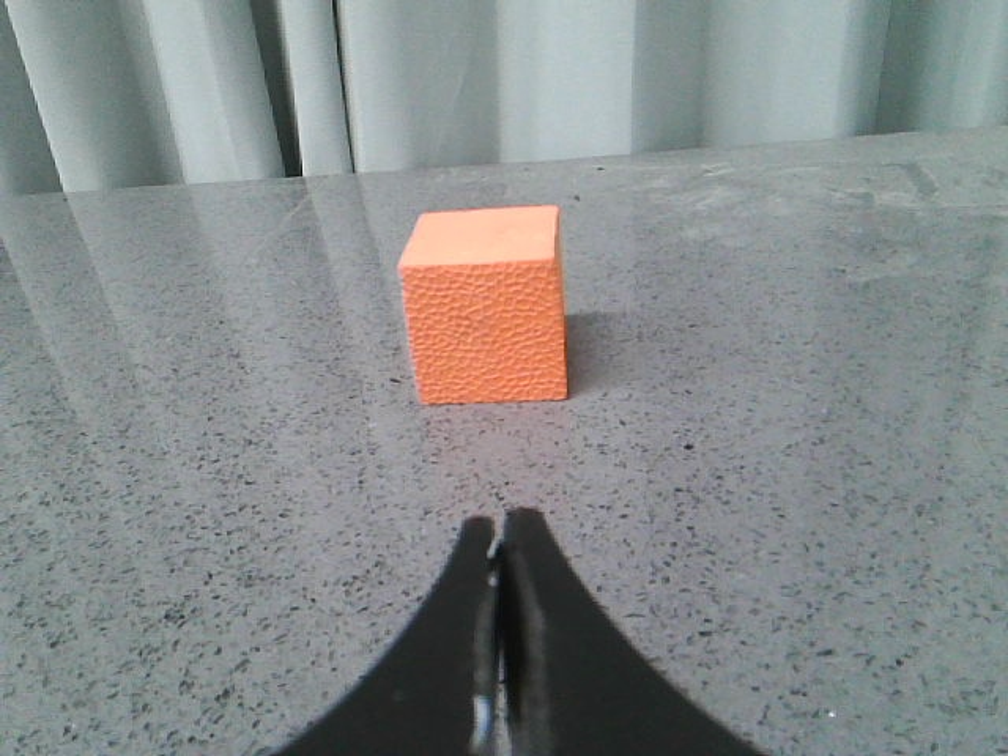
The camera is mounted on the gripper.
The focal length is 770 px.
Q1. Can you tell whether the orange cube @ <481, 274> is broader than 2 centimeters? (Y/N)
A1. Y

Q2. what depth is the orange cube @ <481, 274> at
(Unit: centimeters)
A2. In this image, the depth of the orange cube @ <481, 274> is roughly 27.8 centimeters.

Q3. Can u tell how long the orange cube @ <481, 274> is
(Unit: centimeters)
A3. At full length, the orange cube @ <481, 274> measures close to 8.2 centimeters.

